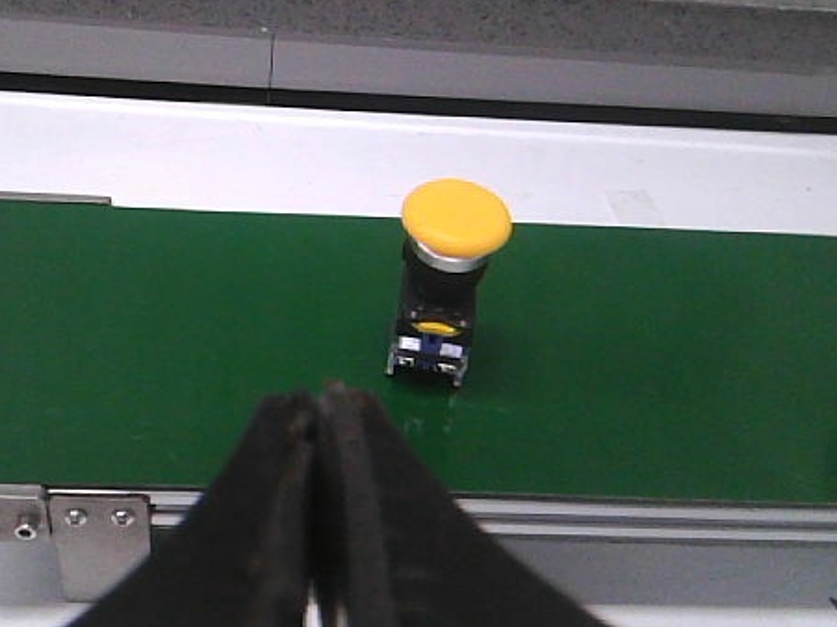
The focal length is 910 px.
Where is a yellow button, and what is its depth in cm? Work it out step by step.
Pixel: (459, 219)
Opposite edges: (403, 218), (511, 218)
Apparent size = 511 - 403 = 108 px
True size ~ 3.8 cm
Distance from the camera = focal length * true size / apparent size = 910 * 3.8 / 108 = 32.0 cm
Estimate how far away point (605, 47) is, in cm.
58.4
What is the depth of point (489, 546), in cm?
7.9
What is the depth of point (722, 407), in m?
0.35
